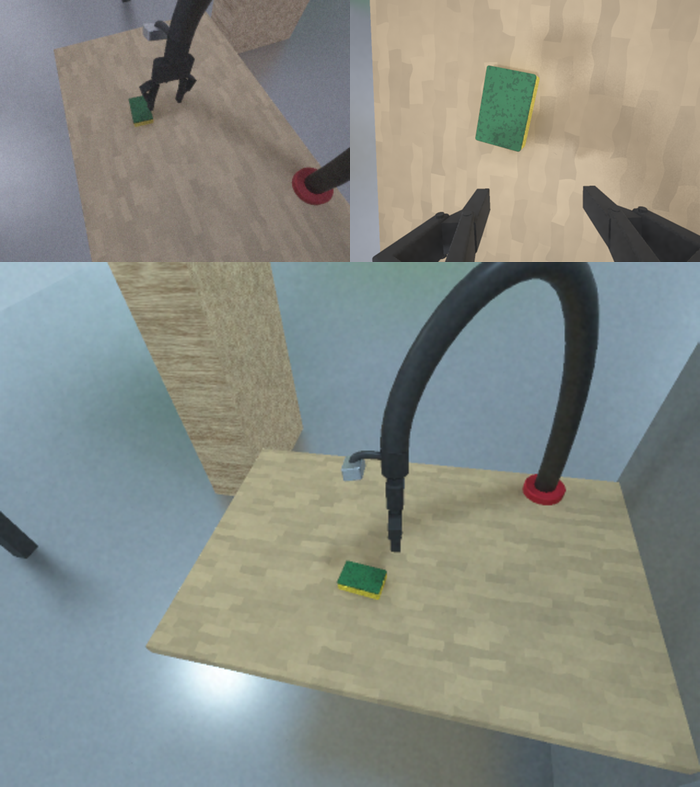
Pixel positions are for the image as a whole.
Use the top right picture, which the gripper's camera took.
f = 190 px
1. I need to center on the sponge. Shift left or right?
left
2. Looking through the wrist camera, do I go up or down to face the sponge head-on?
up
3. What forward advance puts the fingertips level with the sponge in centimeters? No need to be exact.
7
